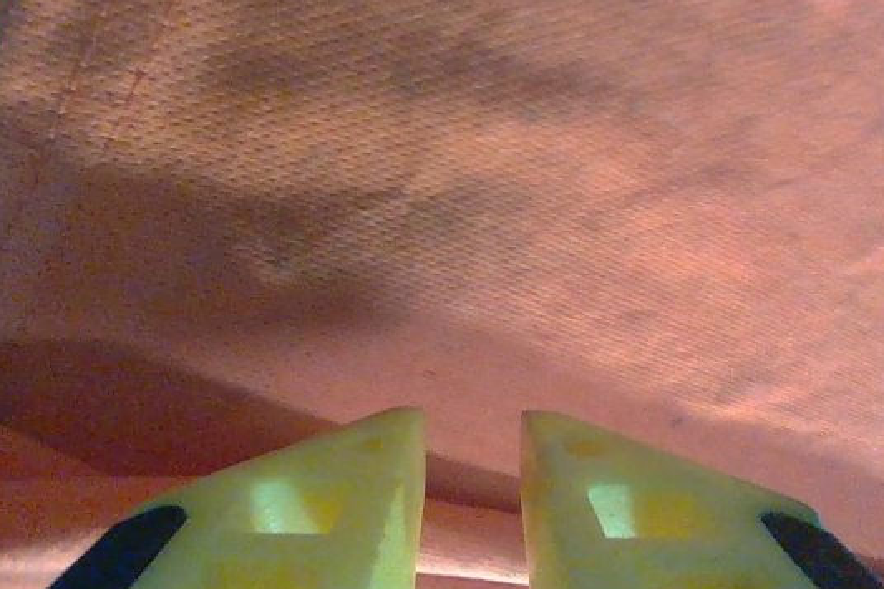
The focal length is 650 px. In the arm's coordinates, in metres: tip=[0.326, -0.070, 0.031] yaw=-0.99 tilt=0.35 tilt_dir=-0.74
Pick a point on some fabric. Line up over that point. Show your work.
Fabric: at (480, 116)
Where the gripper would land: (430, 360)
Offset right in the picture ≈ 0.009 m
Offset up in the picture ≈ 0.042 m
Picture right, in the arm's axes = (cos(yaw), sin(yaw)) = (cos(-0.99), sin(-0.99)) = (0.549, -0.836)
Picture up, in the arm's axes = (-sin(yaw), cos(yaw)) = (0.836, 0.549)
Move = offset right × picture right + offset up × picture up = 0.009 × (0.549, -0.836) + 0.042 × (0.836, 0.549) = (0.040, 0.016) m
Goal = tip + move = (0.326, -0.070) + (0.040, 0.016) = (0.366, -0.054) m
Length of the move = √(0.040² + 0.016²) = 0.043 m
Lined up before moving (within 0.02 m)? 0.043 ≥ 0.02, so no
